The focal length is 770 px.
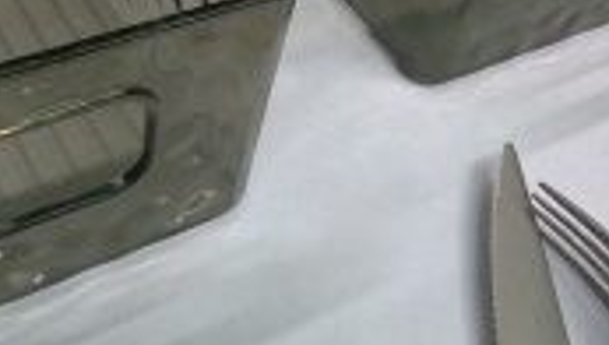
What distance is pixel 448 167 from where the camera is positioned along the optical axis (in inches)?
9.10

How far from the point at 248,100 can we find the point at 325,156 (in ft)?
0.194

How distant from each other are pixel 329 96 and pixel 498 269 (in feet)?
0.241

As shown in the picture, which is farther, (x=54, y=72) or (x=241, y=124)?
(x=241, y=124)

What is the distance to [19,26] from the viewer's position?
227 mm

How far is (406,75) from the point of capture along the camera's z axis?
0.822 ft

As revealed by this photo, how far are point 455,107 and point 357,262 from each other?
0.070 meters

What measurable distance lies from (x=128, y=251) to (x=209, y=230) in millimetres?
23

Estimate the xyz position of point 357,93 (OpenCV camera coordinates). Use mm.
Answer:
(16, -25, 242)

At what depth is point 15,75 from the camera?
12.0 cm

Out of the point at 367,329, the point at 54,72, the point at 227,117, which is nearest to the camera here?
the point at 54,72

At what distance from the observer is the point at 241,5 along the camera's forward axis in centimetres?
14.2

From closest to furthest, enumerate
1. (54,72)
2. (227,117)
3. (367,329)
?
1. (54,72)
2. (227,117)
3. (367,329)

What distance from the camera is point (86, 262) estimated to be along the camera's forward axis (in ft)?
0.595

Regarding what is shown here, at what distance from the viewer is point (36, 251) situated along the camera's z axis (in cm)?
16.5

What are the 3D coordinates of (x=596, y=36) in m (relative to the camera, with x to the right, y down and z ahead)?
(0.104, -0.049, 0.282)

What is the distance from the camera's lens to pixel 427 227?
0.215 meters

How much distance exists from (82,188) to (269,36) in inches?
2.97

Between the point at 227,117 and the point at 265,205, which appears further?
the point at 265,205

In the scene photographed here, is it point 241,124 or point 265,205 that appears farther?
point 265,205

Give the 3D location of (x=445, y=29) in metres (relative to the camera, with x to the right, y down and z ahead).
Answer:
(0.041, -0.043, 0.232)

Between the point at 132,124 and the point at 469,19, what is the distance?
103 millimetres

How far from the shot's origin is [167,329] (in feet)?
0.593
